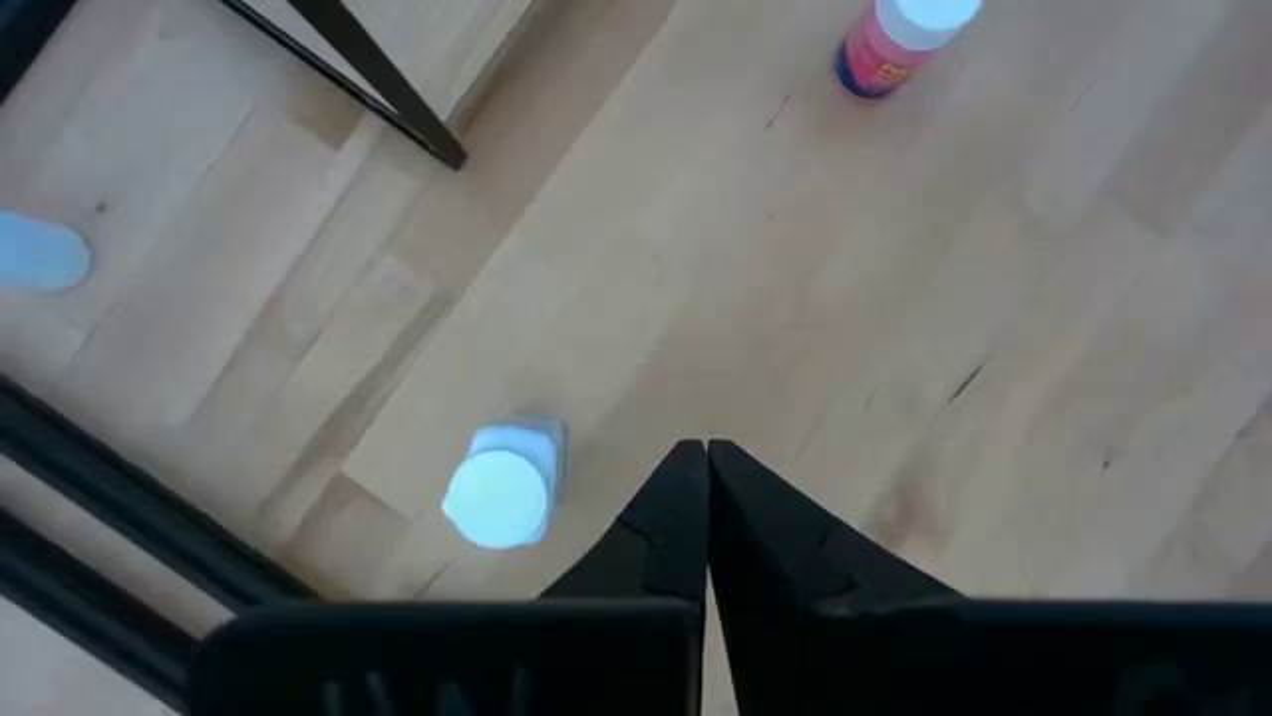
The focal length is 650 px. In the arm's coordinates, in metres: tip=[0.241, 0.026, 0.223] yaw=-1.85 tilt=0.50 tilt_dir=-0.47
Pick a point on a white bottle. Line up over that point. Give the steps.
White bottle: pixel (46, 261)
Going straight down, the gripper lands at: (617, 465)
Offset right in the image ≈ -0.273 m
Offset up in the image ≈ 0.097 m
Image right, in the arm's axes = (cos(yaw), sin(yaw)) = (cos(-1.85), sin(-1.85)) = (-0.276, -0.961)
Image up, in the arm's axes = (-sin(yaw), cos(yaw)) = (0.961, -0.276)
Move = offset right × image right + offset up × image up = -0.273 × (-0.276, -0.961) + 0.097 × (0.961, -0.276) = (0.169, 0.236) m
Target = tip + move = (0.241, 0.026) + (0.169, 0.236) = (0.410, 0.262) m
Distance to move = √(0.169² + 0.236²) = 0.290 m
Lined up already (within 0.02 m)? 0.290 ≥ 0.02, so no
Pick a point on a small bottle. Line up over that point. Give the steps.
Small bottle: pixel (501, 494)
Going straight down, the gripper lands at: (617, 465)
Offset right in the image ≈ -0.050 m
Offset up in the image ≈ -0.010 m
Image right, in the arm's axes = (cos(yaw), sin(yaw)) = (cos(-1.85), sin(-1.85)) = (-0.276, -0.961)
Image up, in the arm's axes = (-sin(yaw), cos(yaw)) = (0.961, -0.276)
Move = offset right × image right + offset up × image up = -0.050 × (-0.276, -0.961) + (-0.010) × (0.961, -0.276) = (0.004, 0.051) m
Target = tip + move = (0.241, 0.026) + (0.004, 0.051) = (0.245, 0.077) m
Distance to move = √(0.004² + 0.051²) = 0.051 m
Lined up already (within 0.02 m)? 0.051 ≥ 0.02, so no
